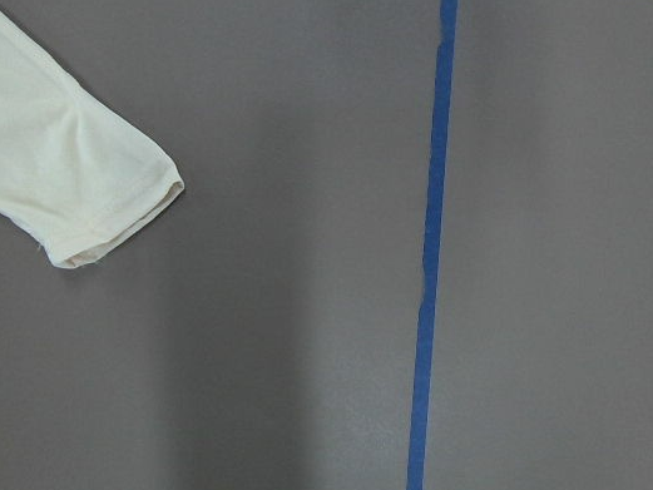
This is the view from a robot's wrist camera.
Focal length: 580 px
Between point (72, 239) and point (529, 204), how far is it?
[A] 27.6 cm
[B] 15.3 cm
[A]
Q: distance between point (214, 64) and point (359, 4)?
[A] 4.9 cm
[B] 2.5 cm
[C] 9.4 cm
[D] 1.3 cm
[C]
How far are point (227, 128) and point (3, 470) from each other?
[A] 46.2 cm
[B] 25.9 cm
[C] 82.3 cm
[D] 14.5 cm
[B]
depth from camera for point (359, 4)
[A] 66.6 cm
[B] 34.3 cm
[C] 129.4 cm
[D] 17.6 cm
[B]
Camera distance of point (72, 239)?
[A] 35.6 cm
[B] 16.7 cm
[A]
